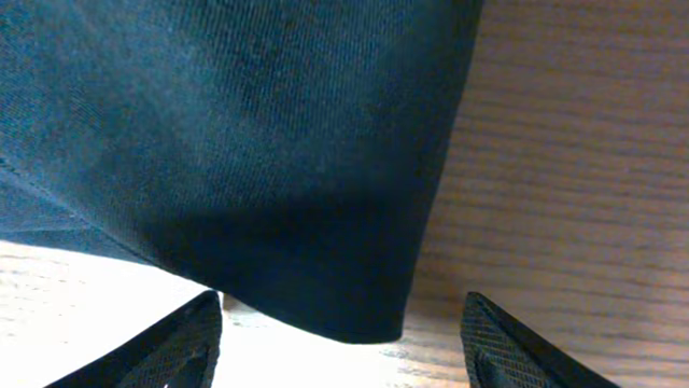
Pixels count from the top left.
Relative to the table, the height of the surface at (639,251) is 0.000 metres.
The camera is 0.094 metres above the table.
